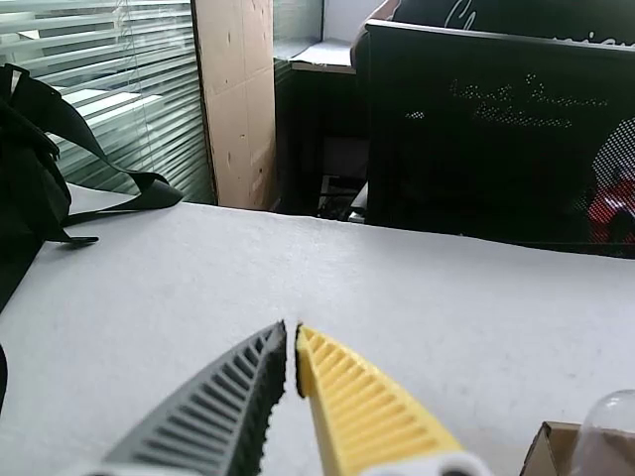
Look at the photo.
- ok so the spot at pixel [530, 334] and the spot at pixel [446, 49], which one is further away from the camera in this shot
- Comparing how far the spot at pixel [530, 334] and the spot at pixel [446, 49] are from the camera, the farther is the spot at pixel [446, 49].
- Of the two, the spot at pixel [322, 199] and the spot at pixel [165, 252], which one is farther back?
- Comparing how far the spot at pixel [322, 199] and the spot at pixel [165, 252] are from the camera, the farther is the spot at pixel [322, 199].
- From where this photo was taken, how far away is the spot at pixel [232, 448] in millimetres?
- The depth of the spot at pixel [232, 448] is 84 millimeters.
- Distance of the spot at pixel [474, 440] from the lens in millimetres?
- In this image, the depth of the spot at pixel [474, 440] is roughly 272 millimeters.
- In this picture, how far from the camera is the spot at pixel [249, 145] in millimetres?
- The estimated depth of the spot at pixel [249, 145] from the camera is 1283 millimeters.
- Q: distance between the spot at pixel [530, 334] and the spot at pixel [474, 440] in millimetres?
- The segment joining the spot at pixel [530, 334] and the spot at pixel [474, 440] has a length of 120 millimeters.
